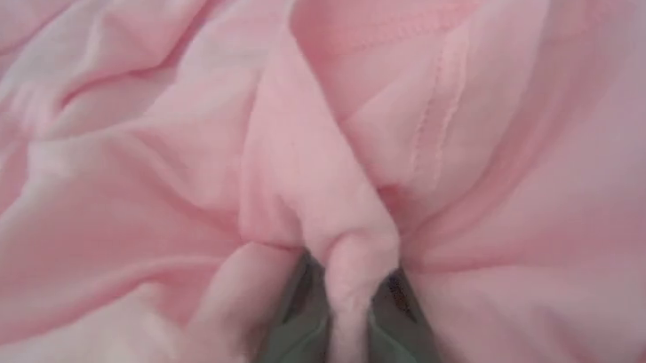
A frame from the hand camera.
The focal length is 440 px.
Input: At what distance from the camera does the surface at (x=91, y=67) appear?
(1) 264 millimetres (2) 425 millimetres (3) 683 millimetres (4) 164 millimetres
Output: 4
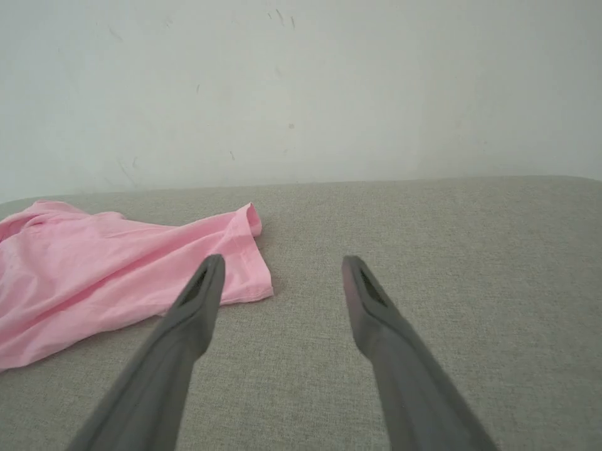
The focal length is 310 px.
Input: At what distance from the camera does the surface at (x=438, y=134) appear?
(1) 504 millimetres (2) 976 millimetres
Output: 1
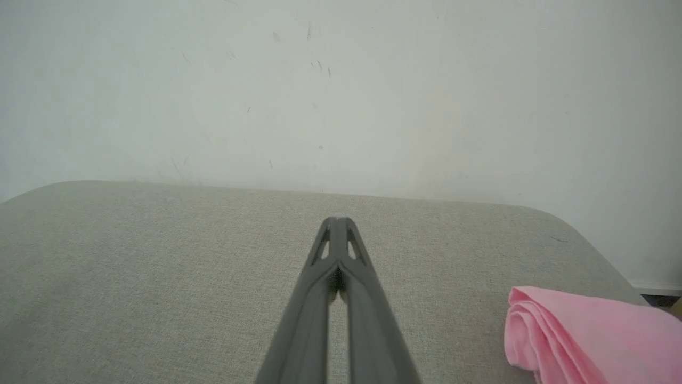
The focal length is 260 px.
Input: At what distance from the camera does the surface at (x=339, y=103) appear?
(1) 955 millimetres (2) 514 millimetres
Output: 2
